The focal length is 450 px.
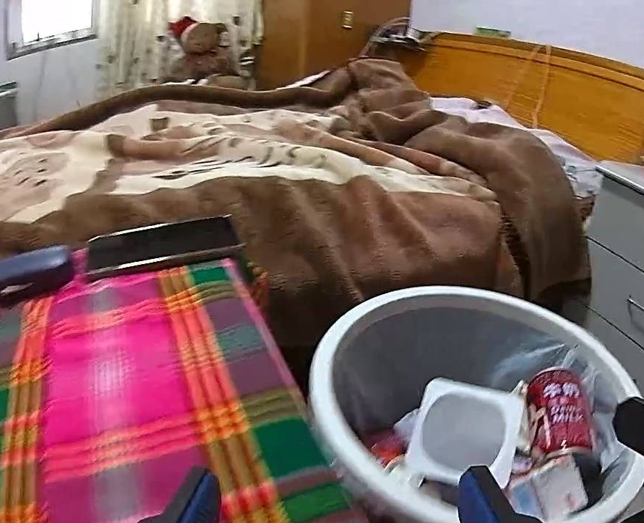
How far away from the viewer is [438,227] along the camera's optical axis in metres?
0.750

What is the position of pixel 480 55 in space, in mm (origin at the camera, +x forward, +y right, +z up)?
(1491, 562, 795)

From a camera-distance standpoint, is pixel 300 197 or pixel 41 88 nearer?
pixel 300 197

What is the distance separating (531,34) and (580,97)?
389 millimetres

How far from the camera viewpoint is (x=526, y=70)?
129.7 centimetres

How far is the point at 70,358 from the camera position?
11.23 inches

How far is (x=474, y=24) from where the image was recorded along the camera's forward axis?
5.201 feet

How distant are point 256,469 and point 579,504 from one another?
0.614ft

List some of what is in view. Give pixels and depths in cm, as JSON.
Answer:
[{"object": "red milk can", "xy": [561, 414], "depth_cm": 26.0}, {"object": "blue case", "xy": [7, 282], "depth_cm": 34.7}, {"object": "dark phone", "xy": [161, 246], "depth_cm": 42.5}, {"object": "brown blanket", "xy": [312, 187], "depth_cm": 72.8}, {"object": "plaid cloth", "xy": [55, 429], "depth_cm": 22.7}, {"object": "white trash bin", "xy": [466, 301], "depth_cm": 37.1}]

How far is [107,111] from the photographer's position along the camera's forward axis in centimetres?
140.1

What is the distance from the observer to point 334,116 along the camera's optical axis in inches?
56.46

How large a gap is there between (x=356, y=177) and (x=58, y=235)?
470 millimetres

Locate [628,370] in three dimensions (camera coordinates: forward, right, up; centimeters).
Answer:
(73.7, 61.7, -18.8)

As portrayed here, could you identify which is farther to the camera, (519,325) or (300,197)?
(300,197)

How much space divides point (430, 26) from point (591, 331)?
1608mm

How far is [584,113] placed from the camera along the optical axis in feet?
3.645

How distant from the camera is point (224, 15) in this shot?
231.0 cm

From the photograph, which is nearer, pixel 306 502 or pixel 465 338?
pixel 306 502
